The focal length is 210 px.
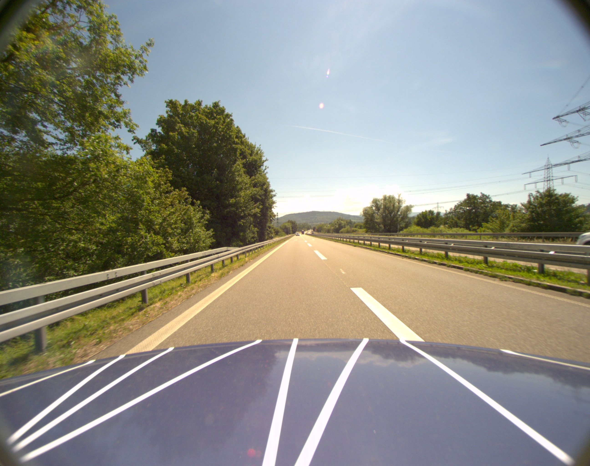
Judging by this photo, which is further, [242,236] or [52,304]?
[242,236]

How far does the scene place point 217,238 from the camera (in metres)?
17.3

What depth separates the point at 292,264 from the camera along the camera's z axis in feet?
36.4

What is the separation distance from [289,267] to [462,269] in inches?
269

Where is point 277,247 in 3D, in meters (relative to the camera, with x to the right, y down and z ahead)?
(-2.09, 1.39, 23.13)

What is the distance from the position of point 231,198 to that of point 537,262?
18831mm

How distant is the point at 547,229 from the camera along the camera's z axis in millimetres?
25014

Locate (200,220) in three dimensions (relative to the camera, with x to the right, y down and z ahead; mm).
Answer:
(-6665, -1061, 14460)

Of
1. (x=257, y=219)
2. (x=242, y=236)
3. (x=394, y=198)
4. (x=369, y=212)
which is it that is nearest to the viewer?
(x=242, y=236)

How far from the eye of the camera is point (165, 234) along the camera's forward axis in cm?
970

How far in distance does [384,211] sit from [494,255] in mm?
68449

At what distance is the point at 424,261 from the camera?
393 inches

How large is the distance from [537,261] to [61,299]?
1040cm

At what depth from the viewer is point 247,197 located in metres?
19.4

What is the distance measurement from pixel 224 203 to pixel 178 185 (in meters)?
3.80

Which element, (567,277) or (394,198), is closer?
(567,277)

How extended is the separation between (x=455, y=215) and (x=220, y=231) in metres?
64.9

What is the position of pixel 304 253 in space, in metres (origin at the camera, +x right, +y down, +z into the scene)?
(0.68, 1.44, 16.51)

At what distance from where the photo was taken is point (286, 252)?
694 inches

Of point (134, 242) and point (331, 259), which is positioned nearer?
point (134, 242)

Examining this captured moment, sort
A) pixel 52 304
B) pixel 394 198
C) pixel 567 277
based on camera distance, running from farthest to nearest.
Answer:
1. pixel 394 198
2. pixel 567 277
3. pixel 52 304

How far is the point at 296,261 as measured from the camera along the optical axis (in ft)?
39.7

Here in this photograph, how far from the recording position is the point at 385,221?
72275 millimetres
